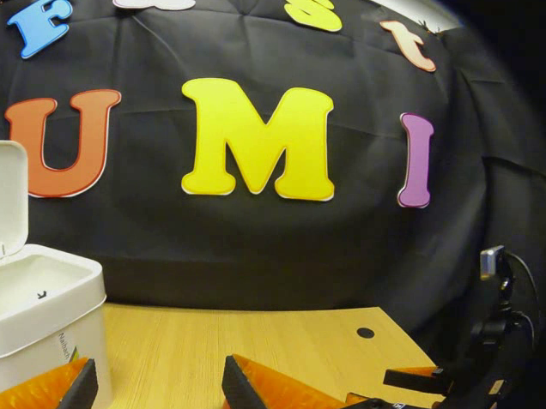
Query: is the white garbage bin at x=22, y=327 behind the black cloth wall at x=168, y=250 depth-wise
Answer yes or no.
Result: no
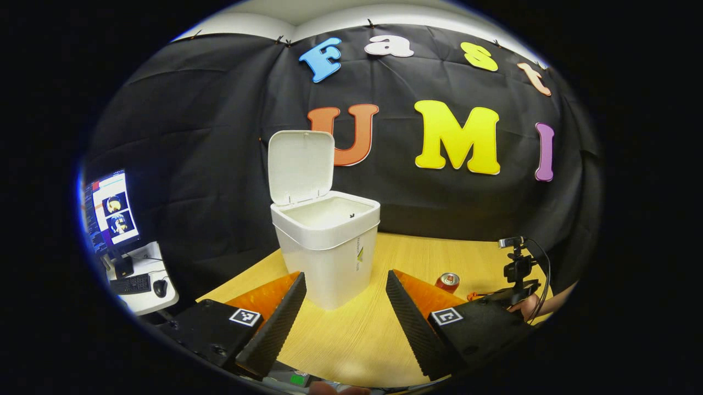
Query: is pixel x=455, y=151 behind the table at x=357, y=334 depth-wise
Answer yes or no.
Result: yes
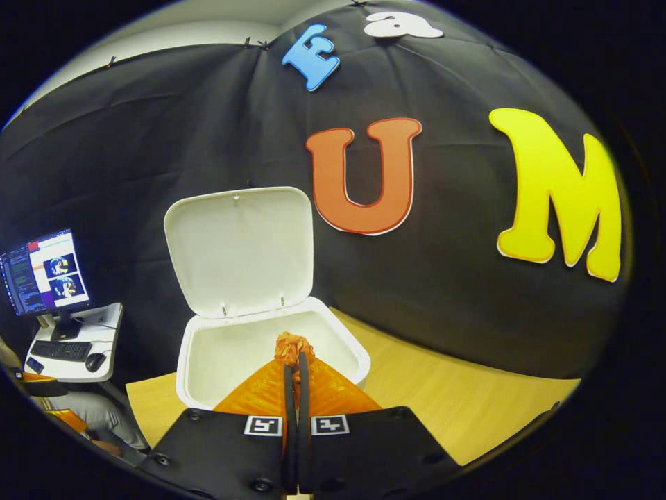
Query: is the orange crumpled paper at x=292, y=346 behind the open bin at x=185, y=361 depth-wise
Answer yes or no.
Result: no
